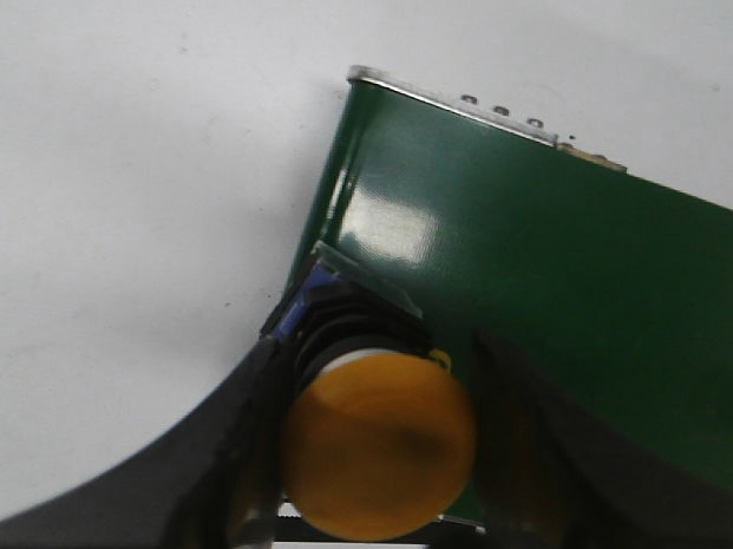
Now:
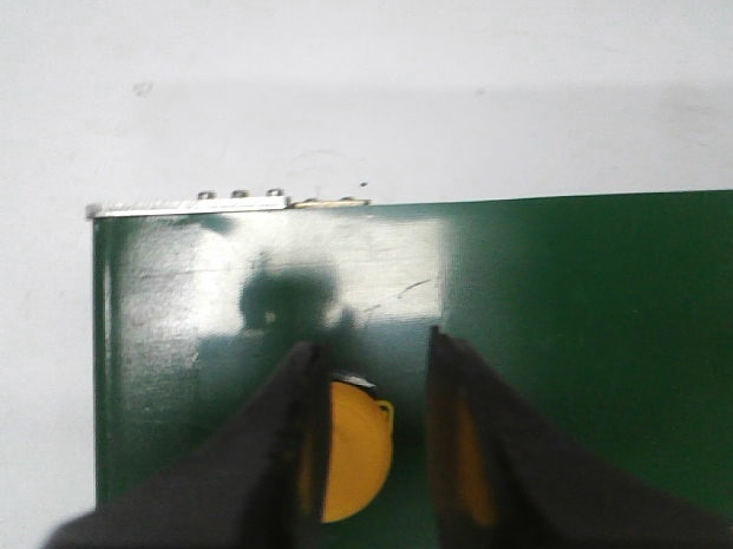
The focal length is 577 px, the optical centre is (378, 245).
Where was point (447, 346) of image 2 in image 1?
on the gripper
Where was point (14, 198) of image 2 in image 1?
[229, 12]
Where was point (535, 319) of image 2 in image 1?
[728, 345]
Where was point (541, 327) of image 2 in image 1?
[730, 355]
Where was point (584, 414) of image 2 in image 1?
[731, 447]
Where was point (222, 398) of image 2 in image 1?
[420, 311]
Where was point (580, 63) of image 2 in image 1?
out of view
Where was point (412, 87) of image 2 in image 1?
[657, 56]
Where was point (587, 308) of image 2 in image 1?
out of view
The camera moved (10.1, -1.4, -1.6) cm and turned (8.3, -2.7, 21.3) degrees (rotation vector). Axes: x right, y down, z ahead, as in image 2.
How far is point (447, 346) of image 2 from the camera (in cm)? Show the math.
Match in image 1: it moves with the camera, so can't triangulate
Depth by eye ≈ 12.0 cm
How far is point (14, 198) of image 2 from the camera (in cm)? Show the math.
Match in image 1: (229, 12)
Lens distortion: small
Corrected for the turn = (229, 12) rotated by (-8.3, 2.7, -21.3) degrees = (207, 165)
Shift in x = 207 - 14 = 193 px
Pixels from centre = 207 - 378 = -171 px
Depth = (focal length × move right - pixels from centre × move ahead) / shift = (577 × 10.1 - (-171) × (-1.6)) / 193 = (5827.7 - 273.6) / 193 = 5554.1 / 193 = 28.8 cm
